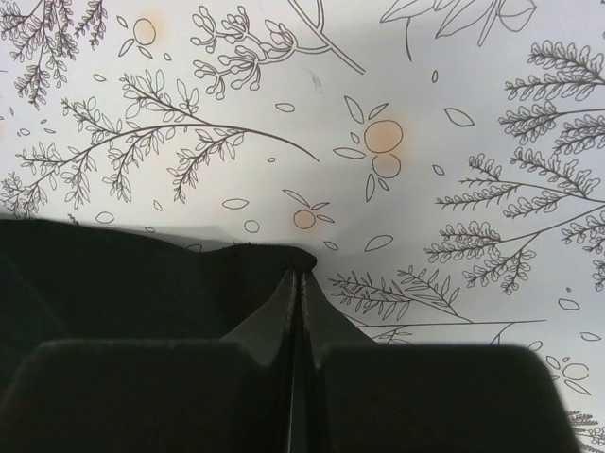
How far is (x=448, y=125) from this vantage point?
119mm

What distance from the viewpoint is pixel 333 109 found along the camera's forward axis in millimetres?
126

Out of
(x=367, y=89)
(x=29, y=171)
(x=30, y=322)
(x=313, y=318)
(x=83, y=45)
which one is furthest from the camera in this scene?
(x=30, y=322)

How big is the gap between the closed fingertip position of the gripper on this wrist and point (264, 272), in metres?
0.015

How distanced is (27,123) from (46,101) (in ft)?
0.052

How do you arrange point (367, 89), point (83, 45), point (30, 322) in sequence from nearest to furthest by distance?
1. point (367, 89)
2. point (83, 45)
3. point (30, 322)

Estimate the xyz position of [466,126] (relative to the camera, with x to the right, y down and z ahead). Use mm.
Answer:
(52, -33, 117)

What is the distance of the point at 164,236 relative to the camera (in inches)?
6.43

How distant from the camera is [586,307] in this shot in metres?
0.128

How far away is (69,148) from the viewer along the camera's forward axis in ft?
0.525

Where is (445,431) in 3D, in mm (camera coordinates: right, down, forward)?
(11, 16, 29)

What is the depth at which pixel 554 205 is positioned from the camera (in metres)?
0.119

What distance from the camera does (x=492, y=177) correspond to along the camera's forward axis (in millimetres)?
121

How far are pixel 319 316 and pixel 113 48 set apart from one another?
0.412 feet

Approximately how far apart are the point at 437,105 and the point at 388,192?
1.27 inches

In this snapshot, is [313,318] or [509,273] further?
[509,273]

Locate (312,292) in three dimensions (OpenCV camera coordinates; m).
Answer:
(0.003, 0.019, 0.116)

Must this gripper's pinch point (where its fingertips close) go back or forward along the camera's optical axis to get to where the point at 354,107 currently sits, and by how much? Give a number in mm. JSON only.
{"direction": "back", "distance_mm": 25}

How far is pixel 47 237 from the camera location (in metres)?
0.177

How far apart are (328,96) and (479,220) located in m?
0.067

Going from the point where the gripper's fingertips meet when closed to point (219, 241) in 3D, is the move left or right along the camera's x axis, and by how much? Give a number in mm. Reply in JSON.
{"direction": "left", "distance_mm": 34}

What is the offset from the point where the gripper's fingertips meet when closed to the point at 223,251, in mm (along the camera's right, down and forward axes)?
(-32, -10, 7)

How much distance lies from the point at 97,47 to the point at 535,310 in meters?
0.190

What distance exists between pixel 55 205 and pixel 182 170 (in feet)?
0.242

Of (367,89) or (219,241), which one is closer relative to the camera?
(367,89)

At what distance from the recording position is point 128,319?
0.596ft

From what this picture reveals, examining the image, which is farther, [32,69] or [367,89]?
[32,69]
